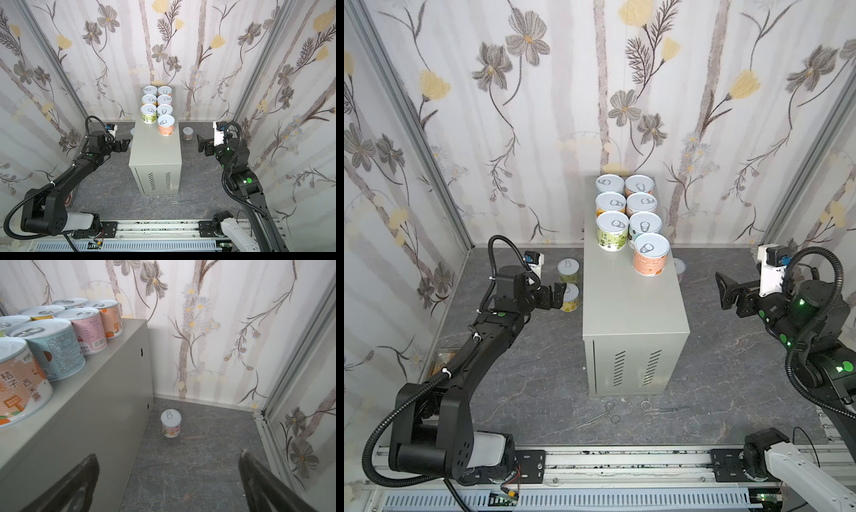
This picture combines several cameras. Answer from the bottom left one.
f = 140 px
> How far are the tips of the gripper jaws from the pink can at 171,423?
41.9 centimeters
